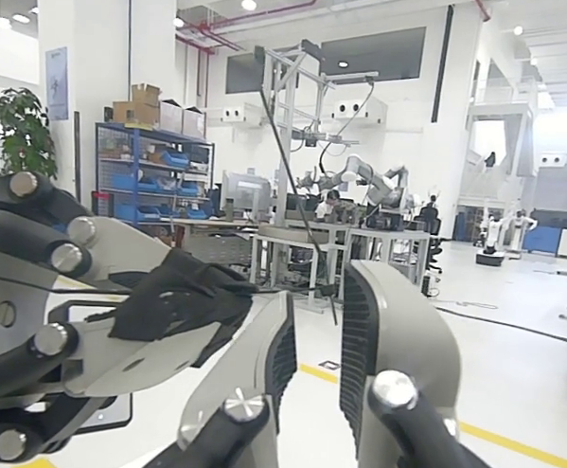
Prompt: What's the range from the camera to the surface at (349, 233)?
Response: I'd estimate 414 centimeters.

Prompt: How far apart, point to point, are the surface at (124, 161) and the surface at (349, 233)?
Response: It comes to 284 centimeters.

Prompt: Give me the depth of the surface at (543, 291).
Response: Approximately 524 centimeters.

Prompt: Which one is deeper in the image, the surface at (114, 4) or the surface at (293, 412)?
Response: I'd go with the surface at (114, 4).

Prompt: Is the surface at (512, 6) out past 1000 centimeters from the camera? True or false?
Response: false

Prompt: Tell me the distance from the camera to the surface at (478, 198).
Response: I'd estimate 664 centimeters.

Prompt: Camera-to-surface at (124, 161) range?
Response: Its depth is about 524 centimeters.

